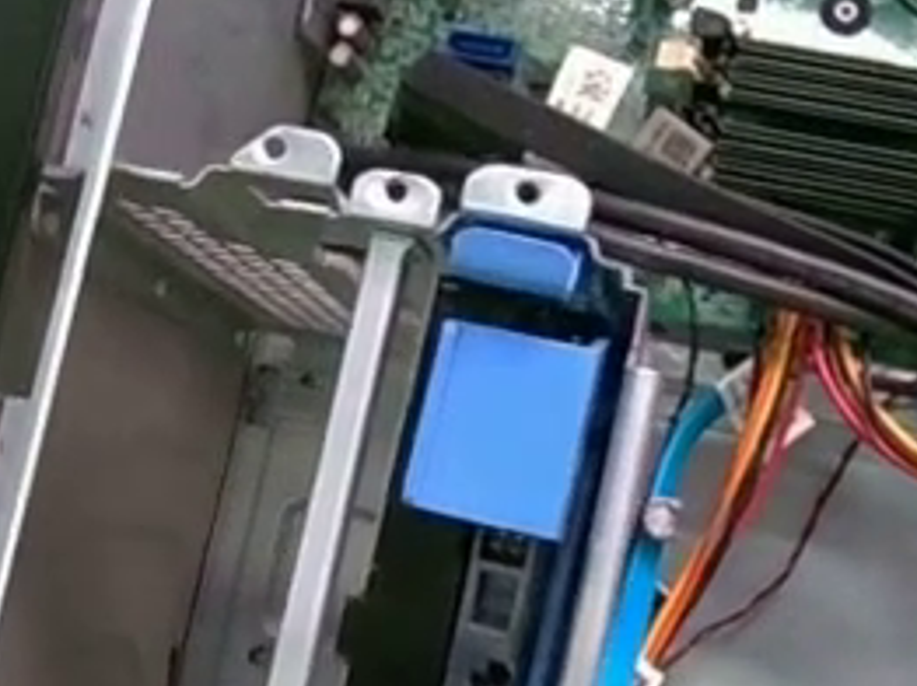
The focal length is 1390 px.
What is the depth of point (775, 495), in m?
0.342
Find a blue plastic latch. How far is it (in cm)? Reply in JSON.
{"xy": [509, 404], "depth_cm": 18.8}
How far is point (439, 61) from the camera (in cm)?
27.8
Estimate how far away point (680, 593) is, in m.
0.272
